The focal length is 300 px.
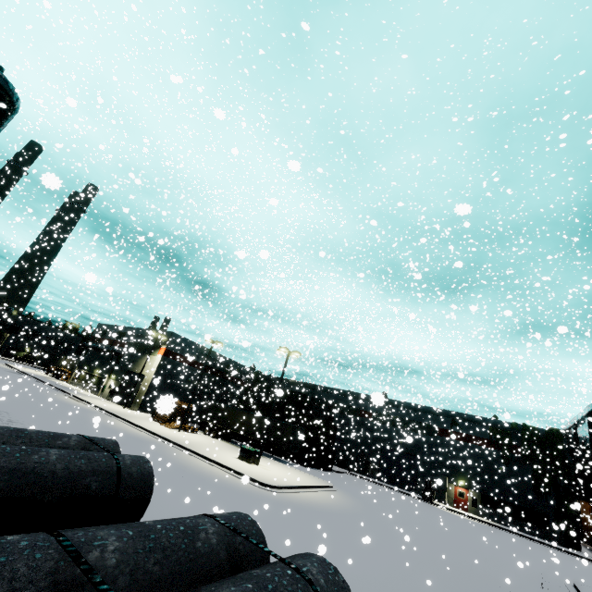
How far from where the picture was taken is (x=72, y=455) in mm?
3338

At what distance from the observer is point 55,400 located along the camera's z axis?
29.0 m

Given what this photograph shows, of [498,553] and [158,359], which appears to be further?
[158,359]

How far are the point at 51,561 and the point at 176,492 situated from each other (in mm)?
14406

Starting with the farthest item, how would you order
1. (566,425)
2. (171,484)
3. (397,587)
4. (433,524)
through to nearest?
1. (566,425)
2. (433,524)
3. (171,484)
4. (397,587)

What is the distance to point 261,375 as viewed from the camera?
57.5 m

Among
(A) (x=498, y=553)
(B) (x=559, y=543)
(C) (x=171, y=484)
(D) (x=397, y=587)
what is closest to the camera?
(D) (x=397, y=587)

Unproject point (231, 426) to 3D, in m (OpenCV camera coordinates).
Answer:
(-8.18, 16.65, 37.66)

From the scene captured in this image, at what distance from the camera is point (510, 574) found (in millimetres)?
15781

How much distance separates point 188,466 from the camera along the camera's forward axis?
60.9 ft

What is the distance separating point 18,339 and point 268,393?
66436mm

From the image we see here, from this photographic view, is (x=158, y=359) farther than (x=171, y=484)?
Yes

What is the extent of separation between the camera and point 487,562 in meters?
16.8

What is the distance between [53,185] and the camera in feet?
10.5

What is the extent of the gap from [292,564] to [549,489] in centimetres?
4446

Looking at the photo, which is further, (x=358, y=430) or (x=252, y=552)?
(x=358, y=430)

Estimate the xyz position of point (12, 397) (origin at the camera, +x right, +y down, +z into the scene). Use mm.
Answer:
(-23257, 8309, 24281)

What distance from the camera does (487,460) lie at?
3556 centimetres

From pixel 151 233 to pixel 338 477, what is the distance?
3413cm

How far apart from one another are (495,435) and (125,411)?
4457cm

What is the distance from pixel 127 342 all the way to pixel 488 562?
4909cm

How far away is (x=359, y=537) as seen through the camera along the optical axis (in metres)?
14.5

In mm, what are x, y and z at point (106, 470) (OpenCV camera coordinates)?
(-2223, 2049, 3479)
